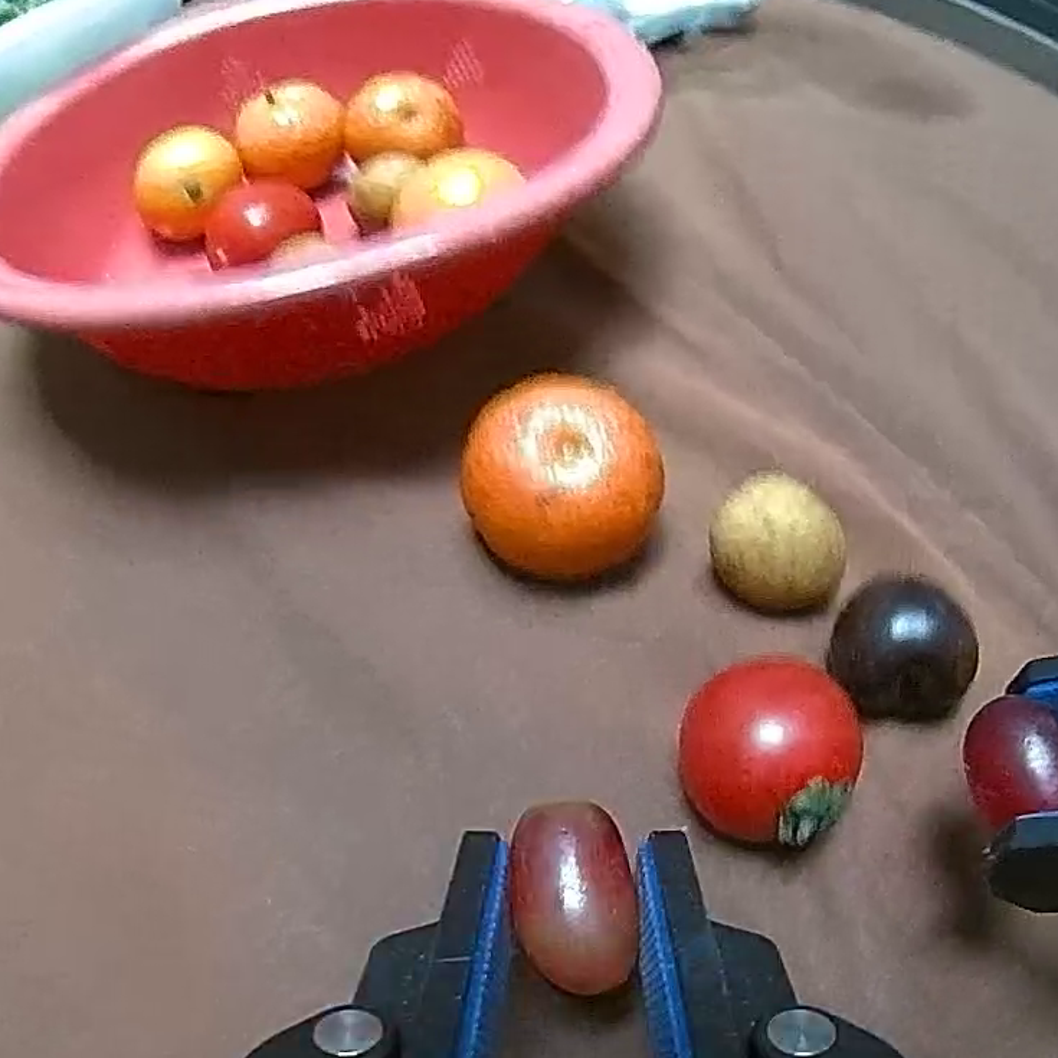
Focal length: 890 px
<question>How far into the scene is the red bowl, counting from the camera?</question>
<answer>22.1 cm</answer>
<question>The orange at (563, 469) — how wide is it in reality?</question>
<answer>4.3 cm</answer>
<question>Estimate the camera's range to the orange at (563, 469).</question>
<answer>18.2 cm</answer>
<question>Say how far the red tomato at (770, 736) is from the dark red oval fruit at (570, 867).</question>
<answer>4.4 cm</answer>
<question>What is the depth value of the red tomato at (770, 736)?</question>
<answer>15.3 cm</answer>
